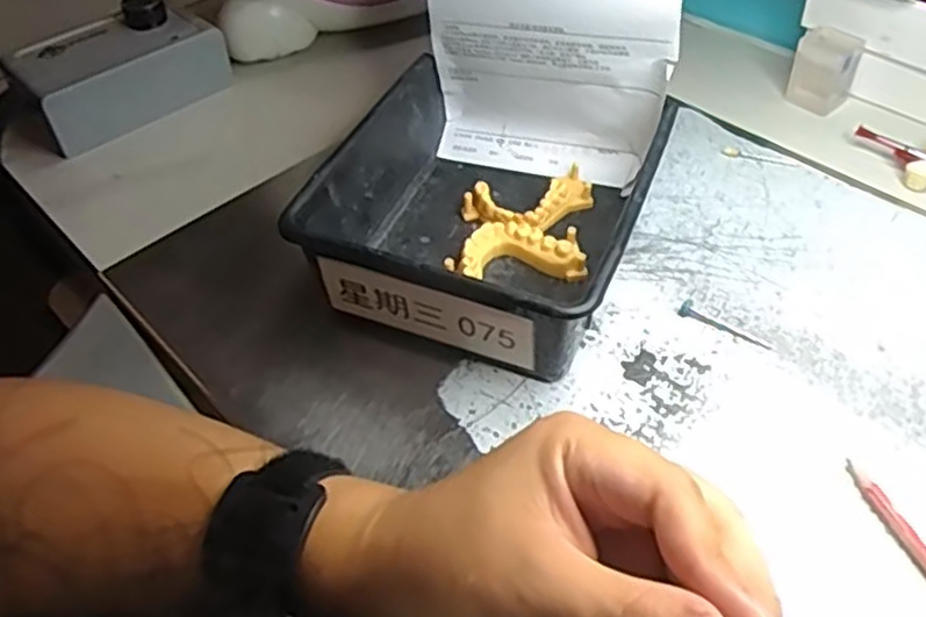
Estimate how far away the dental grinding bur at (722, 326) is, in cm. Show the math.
Endpoints: (682, 302), (768, 350)
True size ≈ 5.1 cm
Size in pixels = √((768 - 682)² + (350 - 302)²) = 98 px
Focal length ≈ 790 px
Distance = focal length · true size / size in pixels = 790 · 5.1 / 98 = 41.1 cm
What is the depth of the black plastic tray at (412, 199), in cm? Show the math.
Endpoints: (293, 198), (602, 302)
True size ≈ 17.8 cm
Size in pixels = √((602 - 293)² + (302 - 198)²) = 326 px
Distance = focal length · true size / size in pixels = 790 · 17.8 / 326 = 43.1 cm
